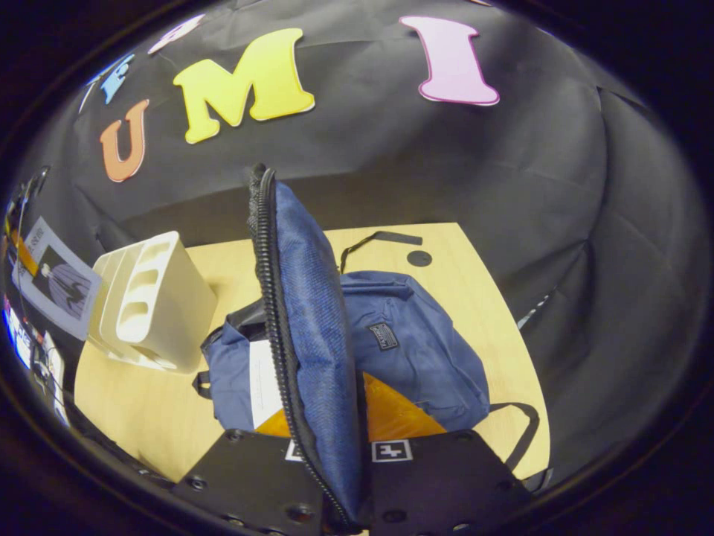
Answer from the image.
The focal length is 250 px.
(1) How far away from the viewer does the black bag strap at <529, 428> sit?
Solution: roughly 19.9 cm
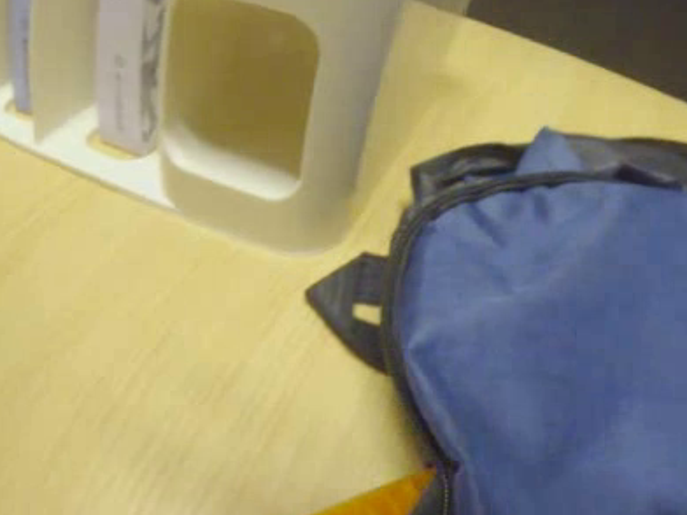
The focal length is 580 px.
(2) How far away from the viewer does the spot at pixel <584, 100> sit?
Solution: roughly 47.8 cm
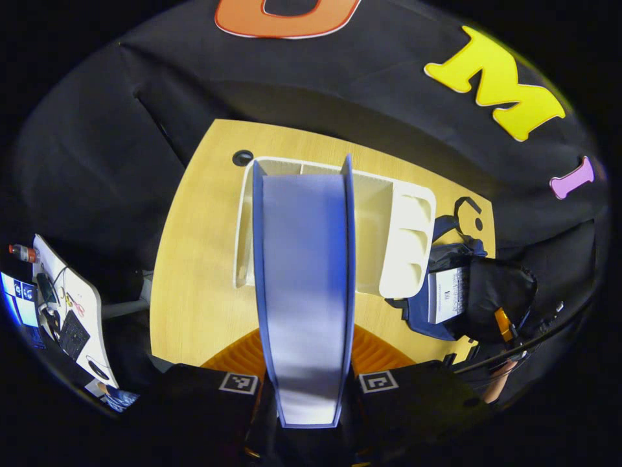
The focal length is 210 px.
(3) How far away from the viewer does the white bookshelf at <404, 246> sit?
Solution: roughly 34.2 cm
